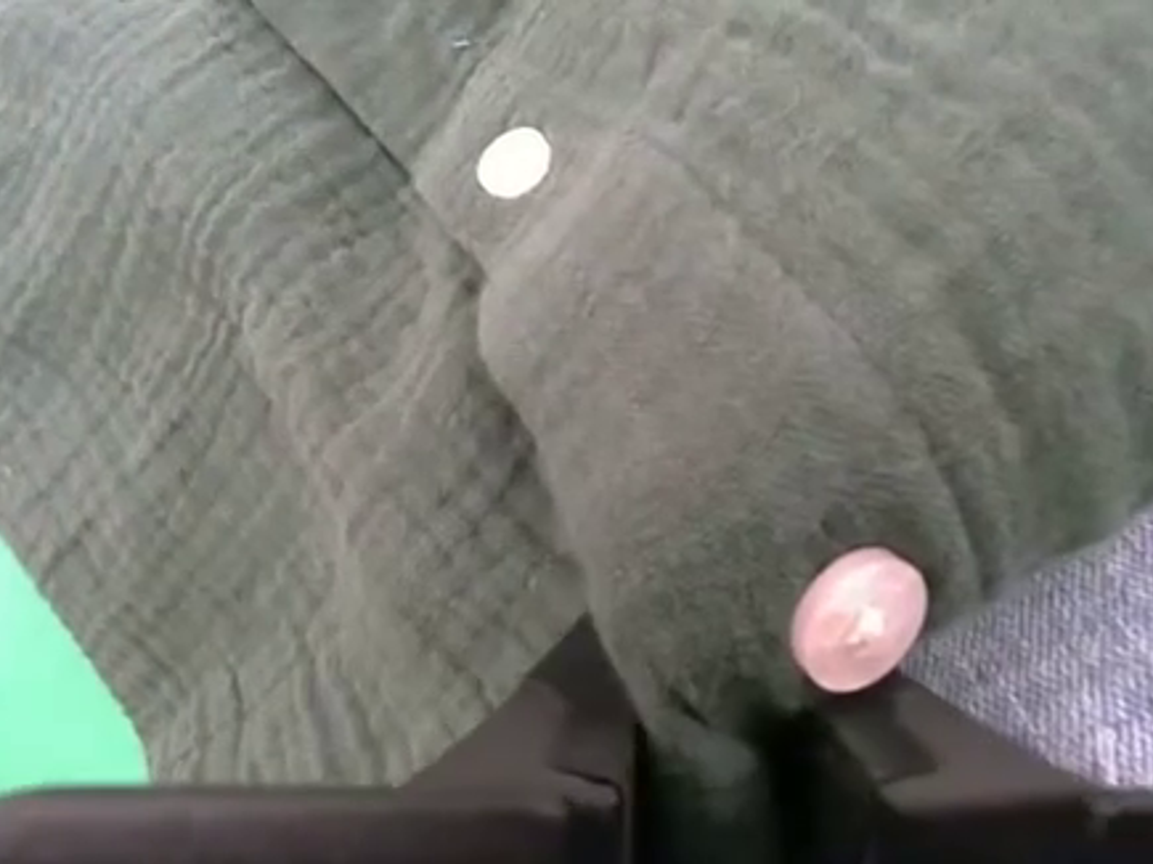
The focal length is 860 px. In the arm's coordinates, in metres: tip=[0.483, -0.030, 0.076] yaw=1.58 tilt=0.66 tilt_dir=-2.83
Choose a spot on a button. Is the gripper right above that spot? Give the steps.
Button: pixel (862, 610)
Where the gripper would land: (687, 624)
Error right in the image ≈ 0.020 m
Error up in the image ≈ -0.002 m
Image right, in the arm's axes = (cos(yaw), sin(yaw)) = (cos(1.58), sin(1.58)) = (-0.009, 1.000)
Image up, in the arm's axes = (-sin(yaw), cos(yaw)) = (-1.000, -0.009)
Move = error right * image right + error up * image up = 0.020 * (-0.009, 1.000) + (-0.002) * (-1.000, -0.009) = (0.002, 0.020) m
Goal = tip + move = (0.483, -0.030) + (0.002, 0.020) = (0.485, -0.010) m
Length of the move = sqrt(0.002^2 + 0.020^2) = 0.02010 m
Lined up (within 0.02 m)? 0.02010 >= 0.02, so no
